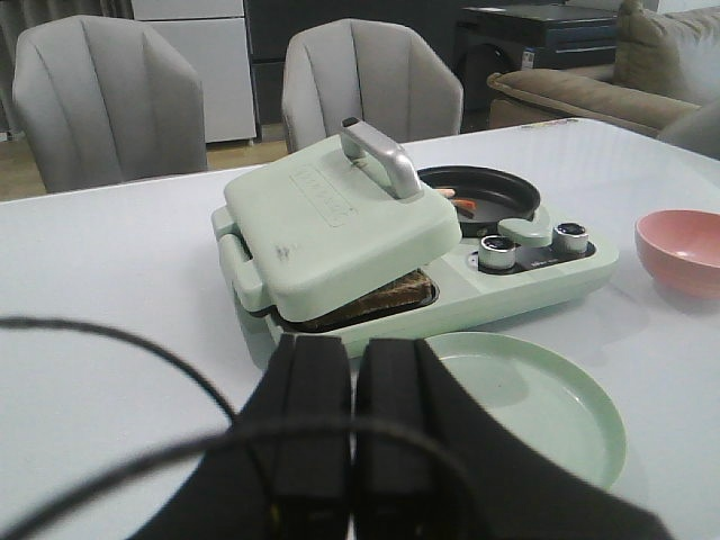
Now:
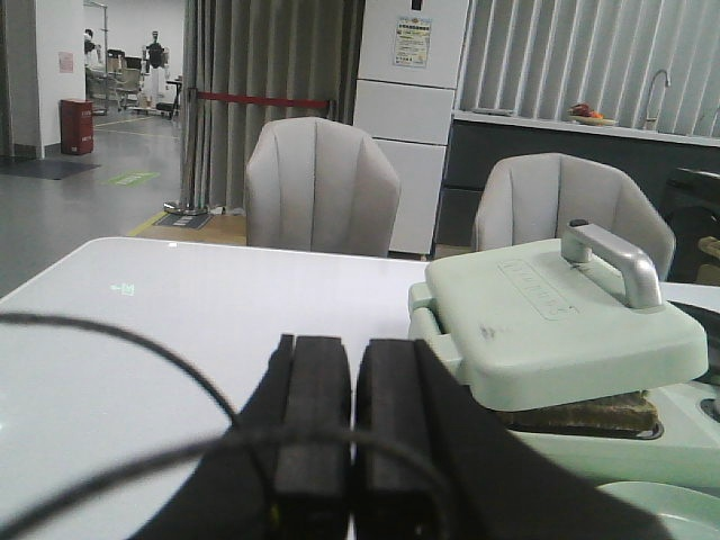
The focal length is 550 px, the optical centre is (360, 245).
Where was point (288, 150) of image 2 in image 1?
[57, 61]
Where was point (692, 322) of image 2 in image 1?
[444, 202]
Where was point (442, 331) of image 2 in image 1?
[249, 256]
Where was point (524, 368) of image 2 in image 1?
[315, 280]
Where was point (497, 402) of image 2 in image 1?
[299, 315]
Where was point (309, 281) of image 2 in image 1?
[115, 221]
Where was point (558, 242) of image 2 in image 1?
[338, 140]
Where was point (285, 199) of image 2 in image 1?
[72, 119]
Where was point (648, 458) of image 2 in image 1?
[430, 319]
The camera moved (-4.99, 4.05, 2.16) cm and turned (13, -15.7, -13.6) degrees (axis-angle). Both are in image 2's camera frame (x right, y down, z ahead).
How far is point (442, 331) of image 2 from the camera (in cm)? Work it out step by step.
Match in image 1: (249, 256)
Lens distortion: small
Corrected for the turn = (249, 256) rotated by (-13, 15.7, 13.6) degrees = (385, 373)
Disparity in x = 385 - 442 = -57 px
Pixels from centre = 385 - 360 = 25 px
Depth = (focal length * move right - pixels from centre * move ahead) / disparity = (550 * (-4.99) - 25 * 2.16) / (-57) = (-2744.5 - 54) / (-57) = -2798.5 / (-57) = 49.1 cm
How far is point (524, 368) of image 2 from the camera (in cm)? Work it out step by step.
Match in image 1: (315, 280)
Lens distortion: small
Corrected for the turn = (315, 280) rotated by (-13, 15.7, 13.6) degrees = (445, 416)
Disparity in x = 445 - 524 = -79 px
Pixels from centre = 445 - 360 = 85 px
Depth = (focal length * move right - pixels from centre * move ahead) / disparity = (550 * (-4.99) - 85 * 2.16) / (-79) = (-2744.5 - 183.6) / (-79) = -2928.1 / (-79) = 37.1 cm
